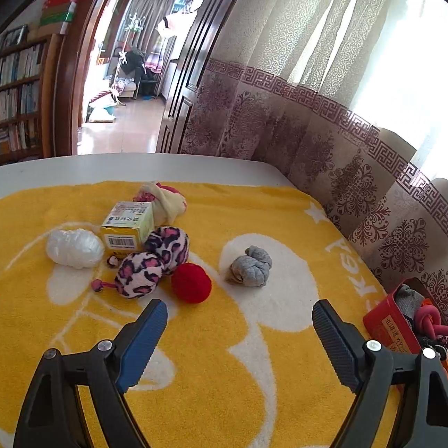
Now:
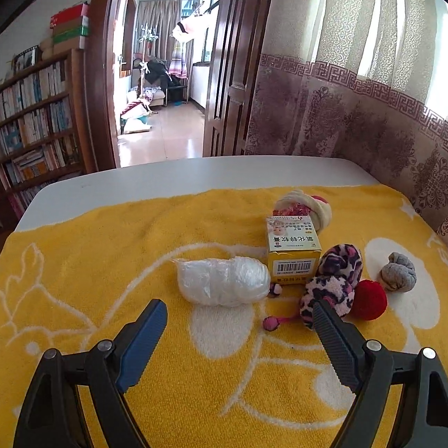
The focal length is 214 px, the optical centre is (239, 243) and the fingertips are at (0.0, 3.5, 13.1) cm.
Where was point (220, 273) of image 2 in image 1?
[66, 238]
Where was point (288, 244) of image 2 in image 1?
[116, 222]
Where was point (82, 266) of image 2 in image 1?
[2, 232]
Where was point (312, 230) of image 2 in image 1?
[143, 213]
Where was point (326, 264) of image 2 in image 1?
[146, 242]
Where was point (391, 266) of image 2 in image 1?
[240, 257]
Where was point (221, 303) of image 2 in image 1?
[69, 263]
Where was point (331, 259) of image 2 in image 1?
[150, 238]
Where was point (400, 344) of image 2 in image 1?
[233, 339]
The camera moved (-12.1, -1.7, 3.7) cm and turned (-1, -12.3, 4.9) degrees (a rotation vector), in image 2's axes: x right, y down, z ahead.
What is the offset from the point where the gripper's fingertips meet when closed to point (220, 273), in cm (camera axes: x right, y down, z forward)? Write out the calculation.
Same point in image 1: (66, 238)
Lens distortion: too large to triangulate
Depth by eye ~ 15.7 cm
Right of the camera = (x - centre x) * depth / focal length = (220 - 239) * 15.7 / 214 = -1.4 cm
Down from the camera = (y - centre y) * depth / focal length = (273 - 243) * 15.7 / 214 = 2.2 cm
Offset = (right, down, depth) - fingertips = (-1.4, 2.2, 15.7) - (0.0, 3.5, 13.1) = (-1.4, -1.3, 2.6) cm
Between the fingers? no
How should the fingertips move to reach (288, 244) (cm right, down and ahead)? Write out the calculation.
Same point in image 1: (116, 222)
Lens distortion: too large to triangulate
Depth by eye ~ 17.1 cm
Right of the camera = (x - centre x) * depth / focal length = (288 - 239) * 17.1 / 214 = 3.9 cm
Down from the camera = (y - centre y) * depth / focal length = (244 - 243) * 17.1 / 214 = 0.1 cm
Offset = (right, down, depth) - fingertips = (3.9, 0.1, 17.1) - (0.0, 3.5, 13.1) = (3.9, -3.4, 4.0) cm
Between the fingers? no
